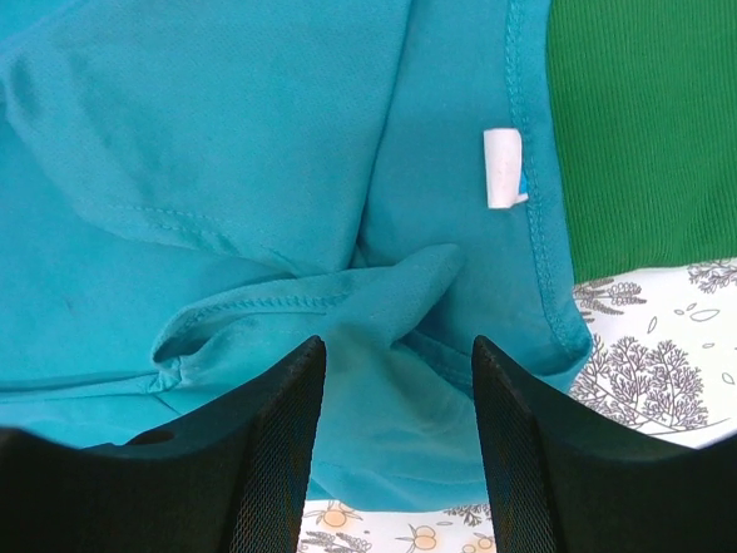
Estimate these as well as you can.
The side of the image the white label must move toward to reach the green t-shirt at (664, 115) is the right.
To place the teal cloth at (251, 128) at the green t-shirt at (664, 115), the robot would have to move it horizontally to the right in the image.
